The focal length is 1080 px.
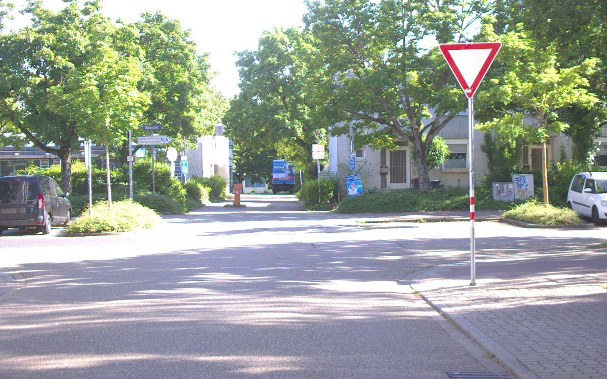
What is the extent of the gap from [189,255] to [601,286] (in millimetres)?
9937

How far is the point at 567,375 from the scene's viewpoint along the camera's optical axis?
8252 millimetres

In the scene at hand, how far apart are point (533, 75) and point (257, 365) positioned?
26.9 meters

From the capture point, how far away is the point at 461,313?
39.3ft

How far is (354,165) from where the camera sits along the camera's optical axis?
5183 cm

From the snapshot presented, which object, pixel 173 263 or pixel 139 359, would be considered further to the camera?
pixel 173 263

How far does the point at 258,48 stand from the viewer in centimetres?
7657

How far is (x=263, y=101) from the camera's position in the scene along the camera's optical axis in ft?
243

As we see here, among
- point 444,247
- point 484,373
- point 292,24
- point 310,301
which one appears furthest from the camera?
point 292,24

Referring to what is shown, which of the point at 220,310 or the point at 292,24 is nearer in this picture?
the point at 220,310

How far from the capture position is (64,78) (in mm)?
40117

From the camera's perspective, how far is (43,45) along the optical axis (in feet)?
126

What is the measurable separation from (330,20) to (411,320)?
3073 cm

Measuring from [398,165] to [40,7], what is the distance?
1848 centimetres

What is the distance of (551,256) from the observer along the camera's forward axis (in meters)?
19.9

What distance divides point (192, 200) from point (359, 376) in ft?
126

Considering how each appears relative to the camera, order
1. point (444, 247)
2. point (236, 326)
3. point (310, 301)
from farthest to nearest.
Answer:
point (444, 247)
point (310, 301)
point (236, 326)

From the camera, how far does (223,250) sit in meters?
22.1

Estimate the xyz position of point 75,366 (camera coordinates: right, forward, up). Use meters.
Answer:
(-1.86, 8.93, -1.48)

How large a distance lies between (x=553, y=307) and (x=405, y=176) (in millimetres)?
40542

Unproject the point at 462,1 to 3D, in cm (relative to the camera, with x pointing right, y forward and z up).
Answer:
(594, 3999, 677)

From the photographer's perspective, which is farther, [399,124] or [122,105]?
[399,124]

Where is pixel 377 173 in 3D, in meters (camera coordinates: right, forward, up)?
(3.63, 51.89, 0.60)
